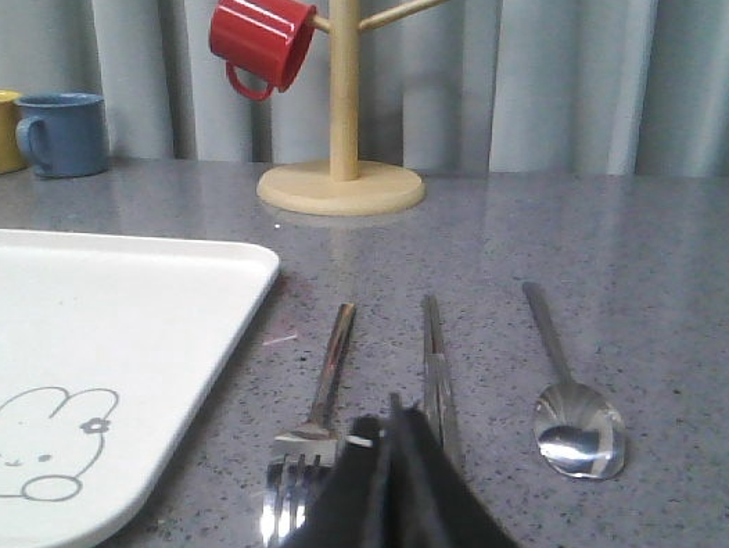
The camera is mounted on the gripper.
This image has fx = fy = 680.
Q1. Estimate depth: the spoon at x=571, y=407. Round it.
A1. Around 30 centimetres.

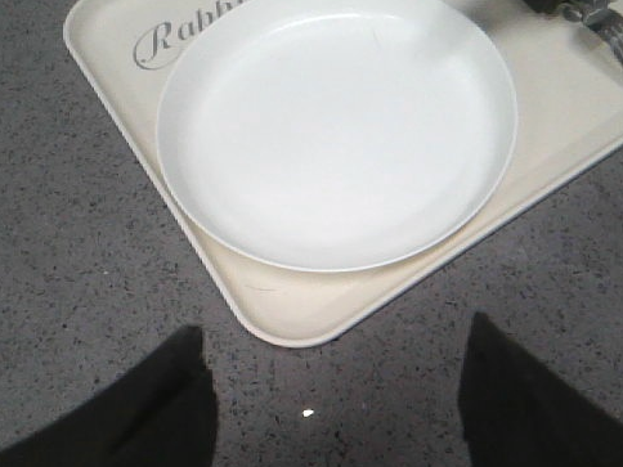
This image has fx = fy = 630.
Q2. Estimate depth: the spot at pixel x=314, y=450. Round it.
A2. Around 26 centimetres.

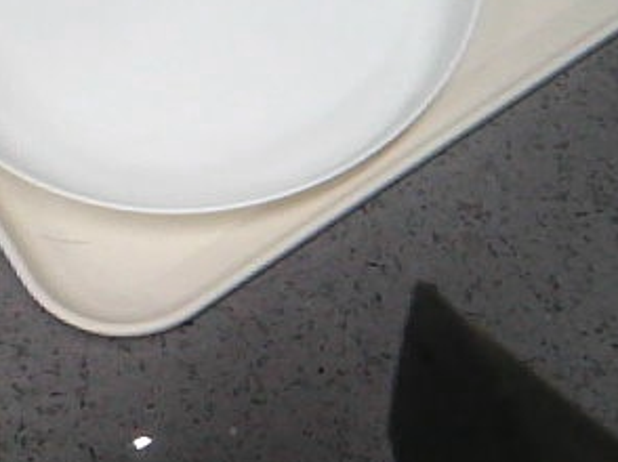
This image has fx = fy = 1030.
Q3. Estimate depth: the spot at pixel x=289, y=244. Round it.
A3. Around 29 centimetres.

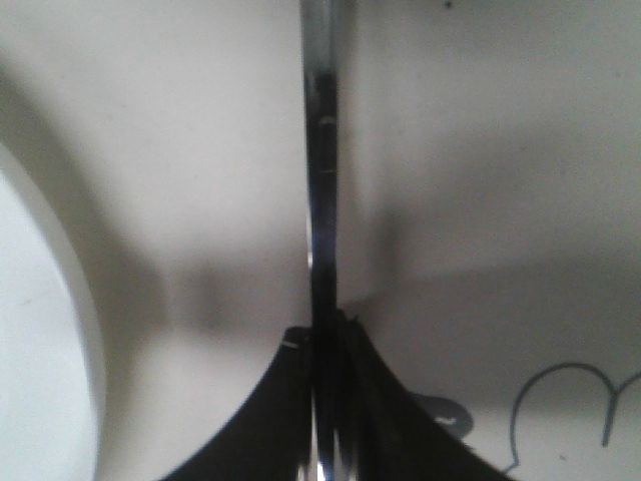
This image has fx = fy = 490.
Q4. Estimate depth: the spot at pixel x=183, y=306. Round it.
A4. Around 13 centimetres.

